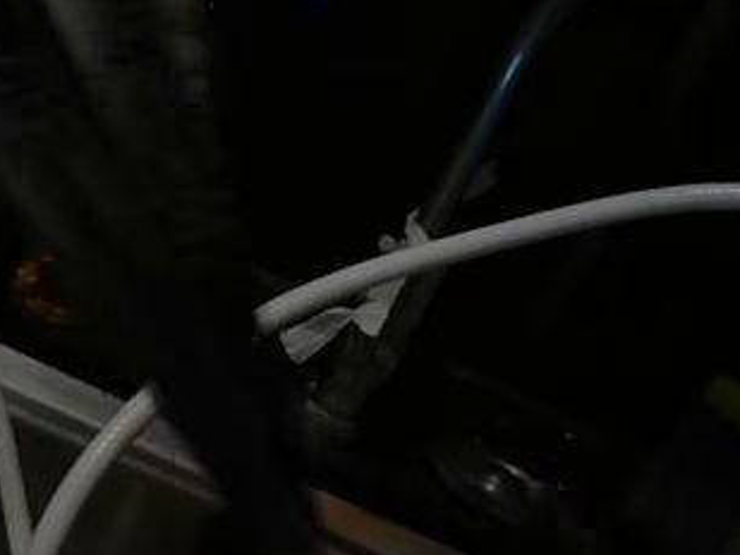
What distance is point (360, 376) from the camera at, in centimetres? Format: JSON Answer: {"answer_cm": 49.6}
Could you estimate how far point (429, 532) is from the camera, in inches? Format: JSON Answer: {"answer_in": 18.9}
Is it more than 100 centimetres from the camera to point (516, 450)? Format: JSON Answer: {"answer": false}
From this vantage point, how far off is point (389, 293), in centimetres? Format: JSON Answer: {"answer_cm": 46.8}
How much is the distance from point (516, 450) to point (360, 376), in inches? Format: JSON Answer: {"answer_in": 4.8}
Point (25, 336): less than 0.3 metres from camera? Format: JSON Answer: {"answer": false}
